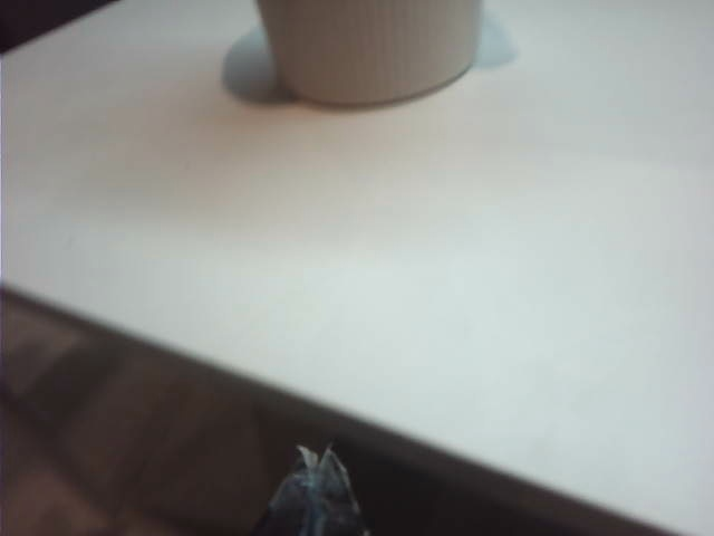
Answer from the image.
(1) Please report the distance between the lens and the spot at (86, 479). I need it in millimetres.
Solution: around 1047 millimetres
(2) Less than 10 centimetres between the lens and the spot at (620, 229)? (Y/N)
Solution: N
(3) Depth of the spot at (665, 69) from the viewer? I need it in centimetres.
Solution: around 39.5 centimetres
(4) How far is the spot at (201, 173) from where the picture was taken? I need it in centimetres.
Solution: around 39.1 centimetres
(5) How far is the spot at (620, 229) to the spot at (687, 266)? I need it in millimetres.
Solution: around 38 millimetres
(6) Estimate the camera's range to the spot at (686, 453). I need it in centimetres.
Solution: around 18.5 centimetres
